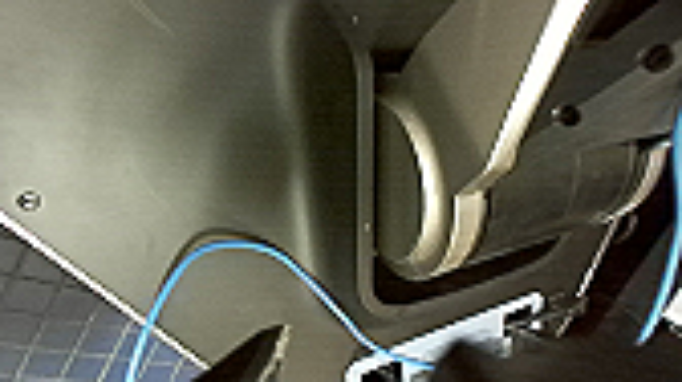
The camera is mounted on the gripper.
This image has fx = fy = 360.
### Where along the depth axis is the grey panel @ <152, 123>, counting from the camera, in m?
0.202m.

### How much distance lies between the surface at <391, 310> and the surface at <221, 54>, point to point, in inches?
8.1in.

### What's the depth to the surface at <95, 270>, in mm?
205mm.

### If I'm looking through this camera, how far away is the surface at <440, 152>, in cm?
17.9cm.

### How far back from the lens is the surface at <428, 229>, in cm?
19.1cm.

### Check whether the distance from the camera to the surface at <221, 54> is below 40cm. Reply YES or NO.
YES.

